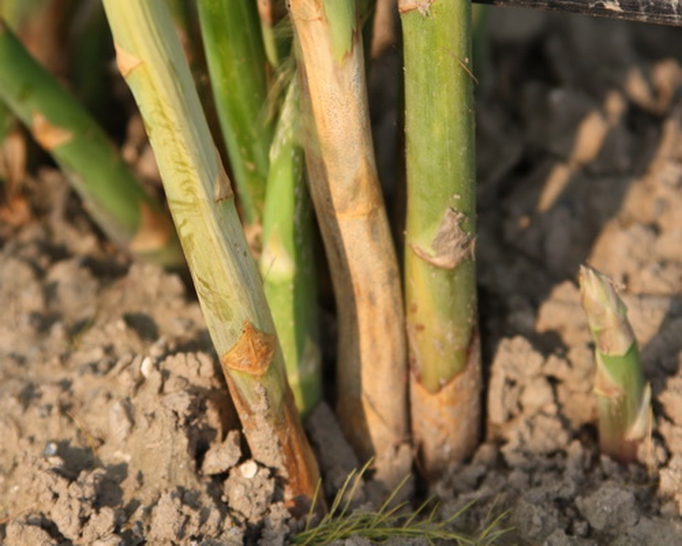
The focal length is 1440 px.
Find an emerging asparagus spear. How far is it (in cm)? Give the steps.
Pixel: (291, 258)
Edge pixels: (291, 83), (304, 414)
Apparent size = √((304 - 291)² + (414 - 83)²) = 331 px
Actual size ≈ 6.3 cm
Distance from the camera = focal length · actual size / apparent size = 1440 · 6.3 / 331 = 27.4 cm
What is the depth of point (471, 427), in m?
0.290
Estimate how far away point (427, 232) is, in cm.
26.3
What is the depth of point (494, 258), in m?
0.320
